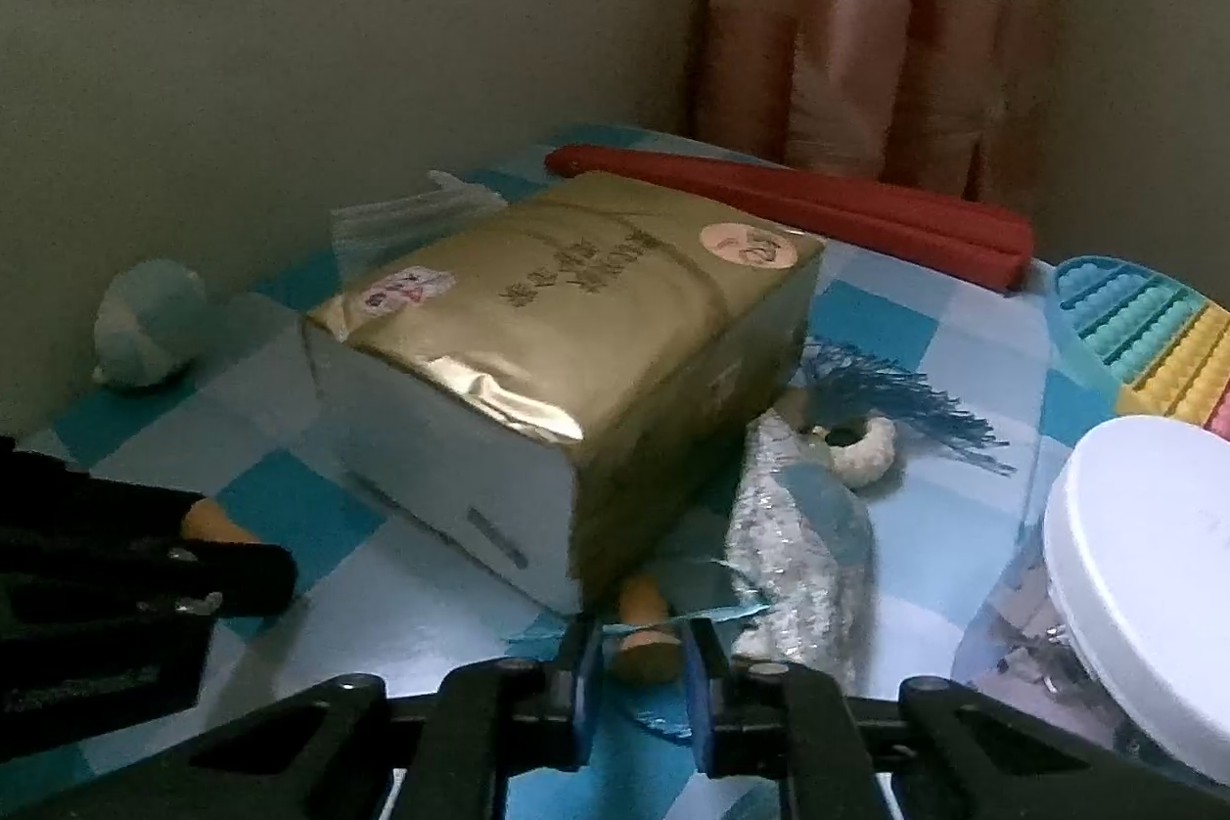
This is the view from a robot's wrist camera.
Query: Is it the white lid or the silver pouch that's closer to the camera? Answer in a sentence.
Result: That's the white lid.
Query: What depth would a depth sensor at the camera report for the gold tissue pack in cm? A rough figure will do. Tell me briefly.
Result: 16 cm, roughly.
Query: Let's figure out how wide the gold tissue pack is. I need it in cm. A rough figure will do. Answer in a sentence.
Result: I'd estimate 10 cm.
